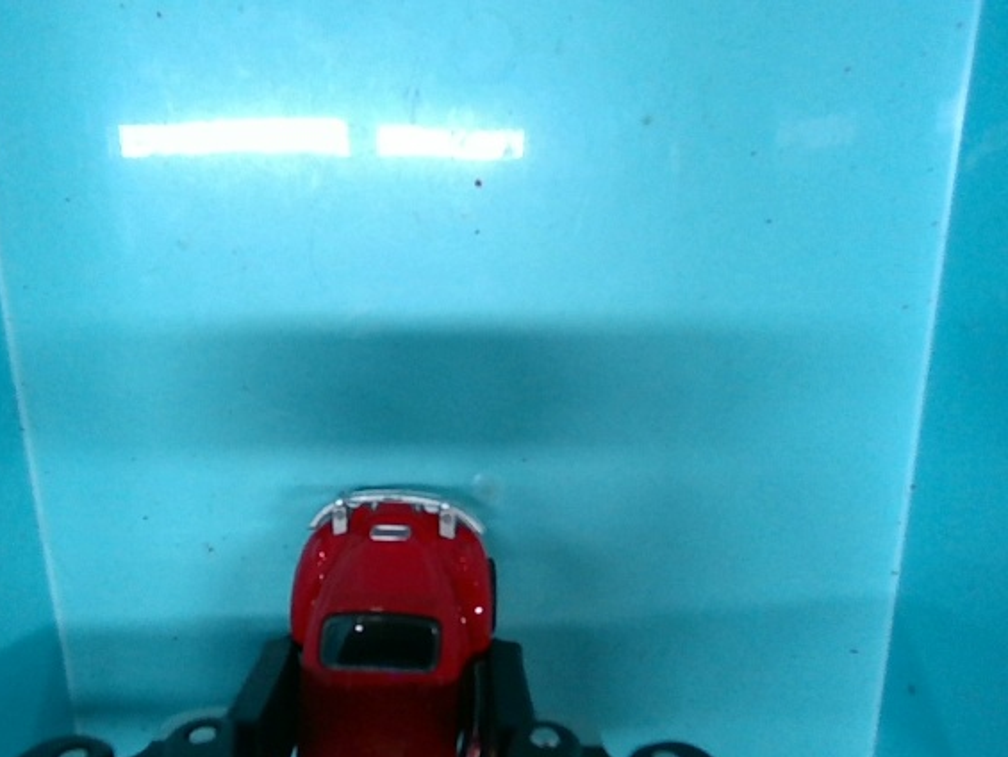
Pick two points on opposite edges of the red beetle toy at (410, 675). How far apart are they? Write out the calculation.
True span ≈ 3.6 cm
Endpoints: (302, 675), (482, 675)
Span in pixels = 482 − 302 = 180 px
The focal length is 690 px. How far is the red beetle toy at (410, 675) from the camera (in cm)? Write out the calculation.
Depth = focal length × true span ÷ span in pixels = 690 × 3.6 ÷ 180 = 13.8 cm
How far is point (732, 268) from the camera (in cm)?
15.9
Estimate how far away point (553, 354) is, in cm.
16.2
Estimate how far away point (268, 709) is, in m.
0.130
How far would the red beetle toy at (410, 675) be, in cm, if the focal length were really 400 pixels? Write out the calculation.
Depth = focal length × true span ÷ span in pixels = 400 × 3.6 ÷ 180 = 8.0 cm
